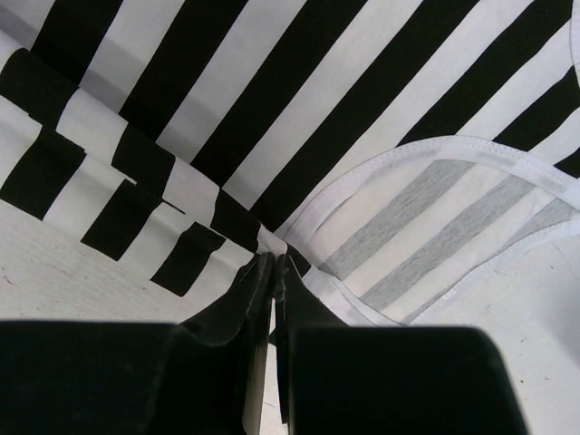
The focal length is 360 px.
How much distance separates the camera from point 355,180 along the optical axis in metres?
0.19

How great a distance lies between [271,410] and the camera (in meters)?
0.07

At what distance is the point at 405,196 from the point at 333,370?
18.0 centimetres

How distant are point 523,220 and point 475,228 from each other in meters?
0.03

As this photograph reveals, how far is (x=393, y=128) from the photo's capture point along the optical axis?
0.583 feet

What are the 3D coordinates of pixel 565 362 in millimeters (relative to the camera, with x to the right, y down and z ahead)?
(226, 115, 288)

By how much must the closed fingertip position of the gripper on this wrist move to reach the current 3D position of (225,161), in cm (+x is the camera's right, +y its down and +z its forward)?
(-2.6, -4.7, 2.9)

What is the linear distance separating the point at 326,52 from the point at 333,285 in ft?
0.44

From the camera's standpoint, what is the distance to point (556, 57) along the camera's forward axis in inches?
6.62

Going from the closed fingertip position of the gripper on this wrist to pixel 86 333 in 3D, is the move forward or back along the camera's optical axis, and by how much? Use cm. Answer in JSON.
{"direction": "back", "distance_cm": 11.7}

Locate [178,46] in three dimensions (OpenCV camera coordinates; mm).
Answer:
(-48, -76, 151)

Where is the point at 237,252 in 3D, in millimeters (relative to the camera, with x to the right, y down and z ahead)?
(-30, 17, 200)

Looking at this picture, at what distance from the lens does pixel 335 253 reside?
0.21 metres

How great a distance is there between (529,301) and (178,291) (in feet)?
0.79

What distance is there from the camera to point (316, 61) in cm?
15.9

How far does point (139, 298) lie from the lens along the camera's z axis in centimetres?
21.5

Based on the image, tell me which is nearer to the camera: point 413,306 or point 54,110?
point 54,110

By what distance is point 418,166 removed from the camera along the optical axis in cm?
18.9

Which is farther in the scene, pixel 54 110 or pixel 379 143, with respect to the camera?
pixel 379 143

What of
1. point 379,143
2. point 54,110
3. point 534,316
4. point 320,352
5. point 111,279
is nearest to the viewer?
point 320,352

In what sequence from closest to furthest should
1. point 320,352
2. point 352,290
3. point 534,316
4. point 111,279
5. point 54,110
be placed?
1. point 320,352
2. point 54,110
3. point 111,279
4. point 352,290
5. point 534,316

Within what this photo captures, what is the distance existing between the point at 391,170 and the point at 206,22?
0.373 feet

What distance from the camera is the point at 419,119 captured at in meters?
0.18

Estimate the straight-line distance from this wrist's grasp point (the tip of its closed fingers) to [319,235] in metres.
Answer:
0.06

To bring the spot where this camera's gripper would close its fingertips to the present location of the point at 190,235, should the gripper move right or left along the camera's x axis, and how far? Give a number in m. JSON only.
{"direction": "left", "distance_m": 0.048}

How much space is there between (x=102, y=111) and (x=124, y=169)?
0.03 meters
